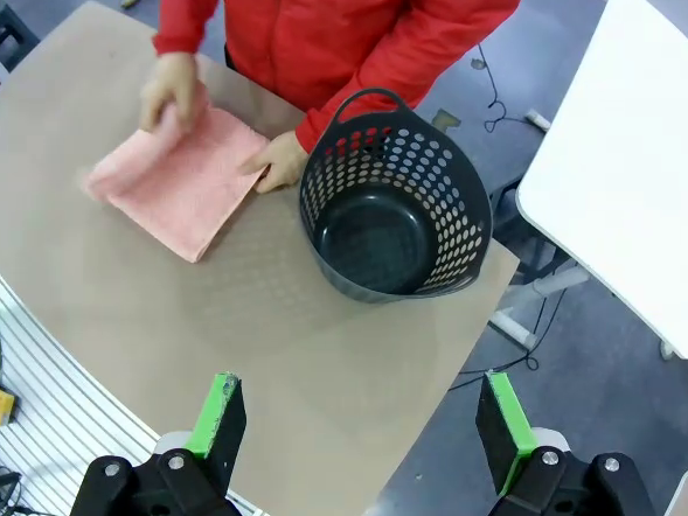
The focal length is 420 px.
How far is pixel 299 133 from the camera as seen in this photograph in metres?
0.635

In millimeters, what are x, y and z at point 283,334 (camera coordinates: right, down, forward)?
(-95, 120, 649)

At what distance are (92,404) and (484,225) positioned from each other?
2.602 feet

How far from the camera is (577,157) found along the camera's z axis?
0.810 meters

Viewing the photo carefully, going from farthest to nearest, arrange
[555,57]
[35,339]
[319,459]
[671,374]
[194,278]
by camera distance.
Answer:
[555,57], [671,374], [35,339], [194,278], [319,459]

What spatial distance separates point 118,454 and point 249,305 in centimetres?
43.6

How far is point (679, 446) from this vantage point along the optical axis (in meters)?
1.586

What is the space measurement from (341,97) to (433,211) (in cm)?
23.3

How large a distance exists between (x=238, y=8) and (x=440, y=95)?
5.091 feet

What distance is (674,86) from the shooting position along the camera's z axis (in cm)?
94.7

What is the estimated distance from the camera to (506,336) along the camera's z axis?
1.661 metres

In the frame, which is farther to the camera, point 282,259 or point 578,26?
point 578,26

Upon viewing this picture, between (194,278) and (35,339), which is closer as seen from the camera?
(194,278)

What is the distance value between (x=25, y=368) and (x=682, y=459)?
2830 mm

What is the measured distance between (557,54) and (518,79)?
460 mm

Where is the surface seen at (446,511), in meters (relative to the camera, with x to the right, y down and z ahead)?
(0.416, 1.020, 1.450)

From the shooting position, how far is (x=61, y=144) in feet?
2.285

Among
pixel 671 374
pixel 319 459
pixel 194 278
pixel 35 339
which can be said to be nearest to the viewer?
pixel 319 459

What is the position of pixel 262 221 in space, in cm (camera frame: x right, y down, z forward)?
(-13.6, -6.2, 69.2)

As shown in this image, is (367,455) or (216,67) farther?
(216,67)

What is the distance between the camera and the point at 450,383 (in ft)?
2.145

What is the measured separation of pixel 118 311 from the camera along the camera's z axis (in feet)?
2.068

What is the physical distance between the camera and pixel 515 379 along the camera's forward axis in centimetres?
161.4
